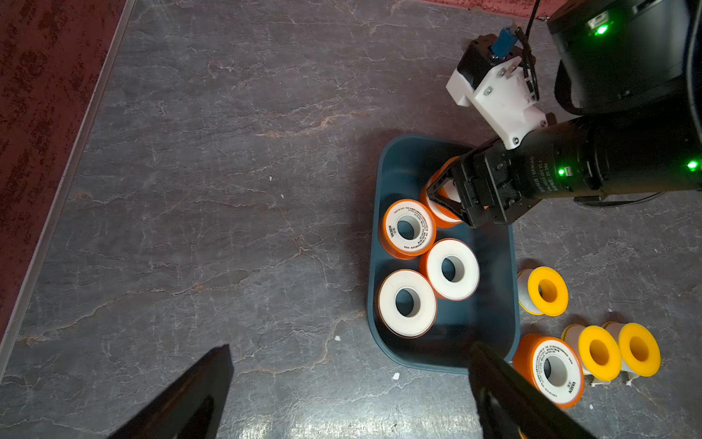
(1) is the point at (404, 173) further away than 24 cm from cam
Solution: Yep.
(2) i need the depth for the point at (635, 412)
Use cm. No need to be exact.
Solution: It's about 32 cm away.
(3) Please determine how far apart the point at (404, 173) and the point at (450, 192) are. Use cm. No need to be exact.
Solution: I get 9 cm.
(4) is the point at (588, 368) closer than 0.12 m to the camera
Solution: Nope.
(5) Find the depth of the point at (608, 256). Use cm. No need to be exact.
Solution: The depth is 37 cm.
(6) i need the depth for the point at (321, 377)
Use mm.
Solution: Around 280 mm.
